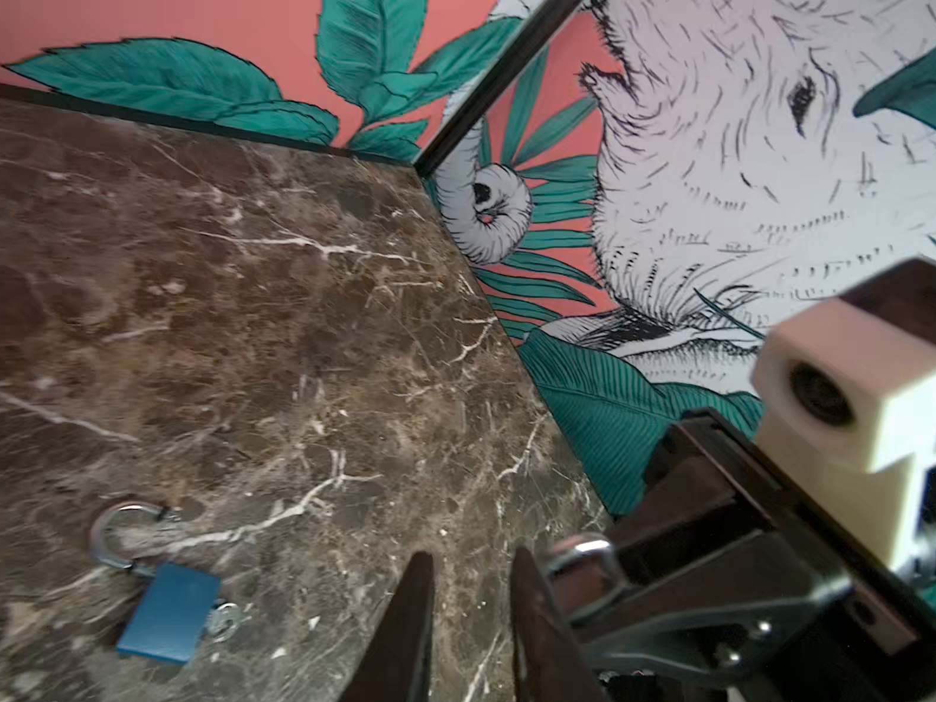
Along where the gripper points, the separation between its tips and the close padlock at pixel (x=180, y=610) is 8.9 centimeters.
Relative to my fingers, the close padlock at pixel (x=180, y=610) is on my left.
